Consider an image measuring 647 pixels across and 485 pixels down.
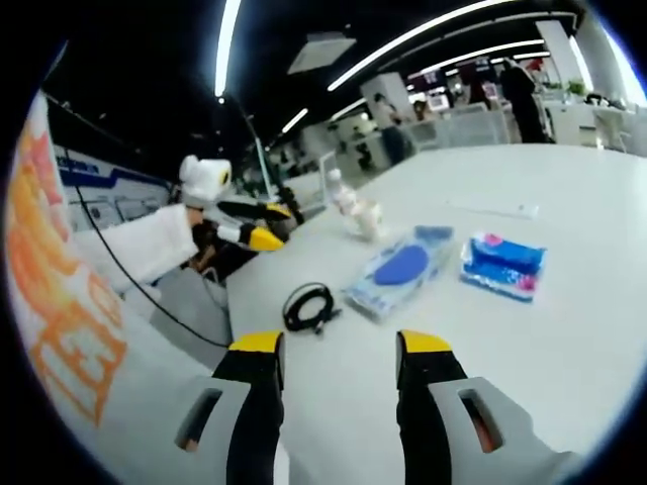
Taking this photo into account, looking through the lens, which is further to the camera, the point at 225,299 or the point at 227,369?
the point at 225,299

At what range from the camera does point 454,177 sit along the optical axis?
0.598 meters

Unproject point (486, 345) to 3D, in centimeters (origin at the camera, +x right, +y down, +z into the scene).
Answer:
(17.1, 12.2, 17.3)

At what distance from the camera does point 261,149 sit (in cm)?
71.1

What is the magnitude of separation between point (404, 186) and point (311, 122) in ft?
14.962

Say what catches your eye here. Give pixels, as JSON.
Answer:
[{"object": "cable", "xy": [308, 306]}]

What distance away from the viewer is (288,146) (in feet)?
15.609

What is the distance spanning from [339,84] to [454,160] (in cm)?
434.9

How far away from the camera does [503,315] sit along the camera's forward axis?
188 millimetres

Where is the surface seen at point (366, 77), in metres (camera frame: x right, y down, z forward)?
(0.667, -3.406, 3.608)

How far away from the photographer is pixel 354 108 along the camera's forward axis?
4.167 m

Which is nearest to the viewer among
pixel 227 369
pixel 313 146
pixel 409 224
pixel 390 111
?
pixel 227 369

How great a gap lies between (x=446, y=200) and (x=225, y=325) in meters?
0.635

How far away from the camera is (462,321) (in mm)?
218

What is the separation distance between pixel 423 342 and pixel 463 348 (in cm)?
16.3

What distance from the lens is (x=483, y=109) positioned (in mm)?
1578

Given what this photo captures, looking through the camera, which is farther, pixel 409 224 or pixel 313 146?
pixel 313 146

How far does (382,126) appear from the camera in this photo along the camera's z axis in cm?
340.9
